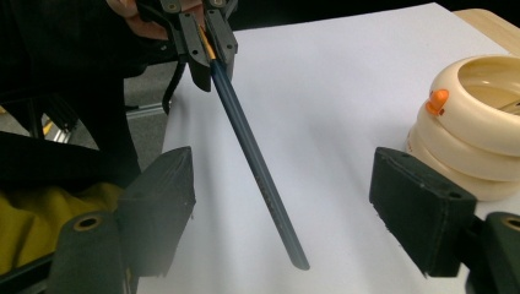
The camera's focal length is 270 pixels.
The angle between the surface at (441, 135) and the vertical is 7 deg.
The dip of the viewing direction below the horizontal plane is 49 deg.
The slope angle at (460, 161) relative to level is 84 deg.
